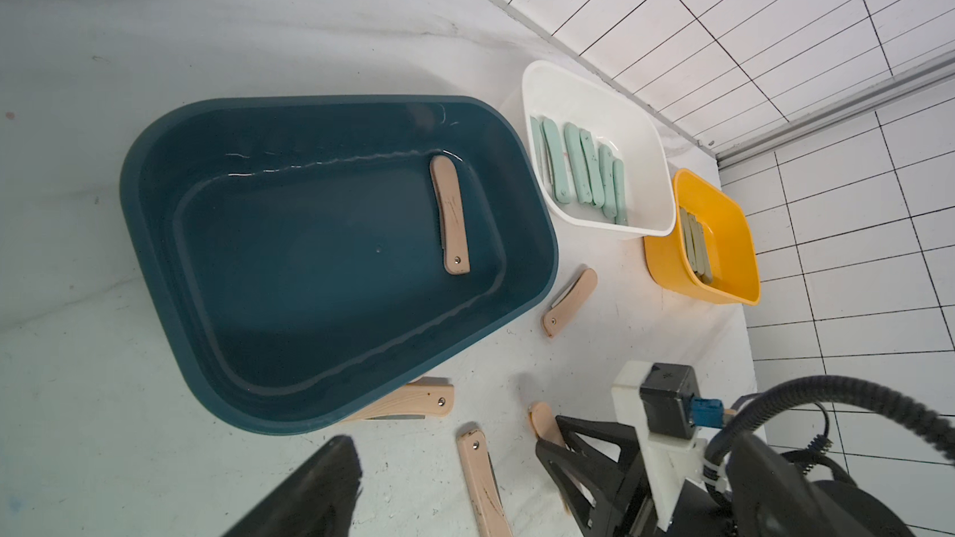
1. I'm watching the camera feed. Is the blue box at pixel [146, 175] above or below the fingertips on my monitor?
Above
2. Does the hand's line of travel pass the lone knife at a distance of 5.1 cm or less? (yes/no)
No
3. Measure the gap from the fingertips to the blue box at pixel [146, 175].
20 cm
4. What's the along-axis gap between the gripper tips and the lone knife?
23 cm
